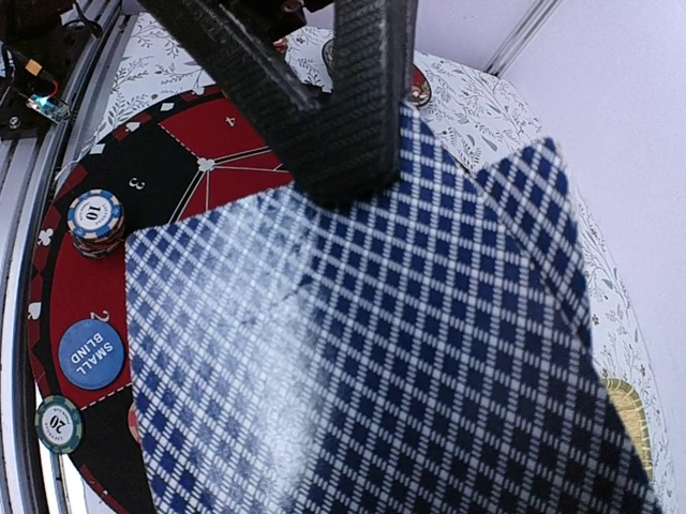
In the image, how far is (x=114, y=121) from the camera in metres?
0.285

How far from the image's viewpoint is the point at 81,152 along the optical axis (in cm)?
26.2

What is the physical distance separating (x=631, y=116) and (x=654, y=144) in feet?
0.204

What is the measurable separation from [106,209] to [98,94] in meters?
0.201

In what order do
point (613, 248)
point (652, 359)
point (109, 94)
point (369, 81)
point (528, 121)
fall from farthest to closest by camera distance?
point (528, 121)
point (613, 248)
point (652, 359)
point (109, 94)
point (369, 81)

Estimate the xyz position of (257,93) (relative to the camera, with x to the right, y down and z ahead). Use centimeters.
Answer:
(-1.5, -2.8, 5.8)

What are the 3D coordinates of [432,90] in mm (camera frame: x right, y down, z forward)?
(132, -247, 501)

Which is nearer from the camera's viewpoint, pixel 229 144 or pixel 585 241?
pixel 229 144

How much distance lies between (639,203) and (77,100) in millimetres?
776

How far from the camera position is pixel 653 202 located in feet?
1.387

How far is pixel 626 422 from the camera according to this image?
31.9 centimetres

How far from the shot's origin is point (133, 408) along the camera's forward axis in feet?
0.630

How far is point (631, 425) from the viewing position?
314 millimetres

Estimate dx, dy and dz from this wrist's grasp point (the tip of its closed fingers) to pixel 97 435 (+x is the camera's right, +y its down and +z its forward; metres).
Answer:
(-0.160, 0.063, 0.083)

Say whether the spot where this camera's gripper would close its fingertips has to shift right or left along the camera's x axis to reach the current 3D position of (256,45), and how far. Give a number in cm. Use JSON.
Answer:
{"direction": "left", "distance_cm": 1.8}

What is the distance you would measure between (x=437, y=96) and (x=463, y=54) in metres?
0.252

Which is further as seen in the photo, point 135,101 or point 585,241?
point 585,241

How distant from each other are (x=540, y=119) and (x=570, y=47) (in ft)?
0.522

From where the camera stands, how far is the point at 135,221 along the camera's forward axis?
0.826ft

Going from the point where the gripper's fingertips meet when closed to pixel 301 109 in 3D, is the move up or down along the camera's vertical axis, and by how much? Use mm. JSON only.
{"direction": "up", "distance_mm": 76}

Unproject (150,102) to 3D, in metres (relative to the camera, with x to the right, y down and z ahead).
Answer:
(-0.196, -0.154, 0.310)

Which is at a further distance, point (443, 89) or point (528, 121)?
point (528, 121)

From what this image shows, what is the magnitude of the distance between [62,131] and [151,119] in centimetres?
9.5

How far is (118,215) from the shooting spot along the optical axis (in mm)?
215

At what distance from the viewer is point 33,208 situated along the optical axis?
22.3 cm

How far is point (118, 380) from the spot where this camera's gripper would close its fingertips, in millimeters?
186

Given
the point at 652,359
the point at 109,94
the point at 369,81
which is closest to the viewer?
the point at 369,81
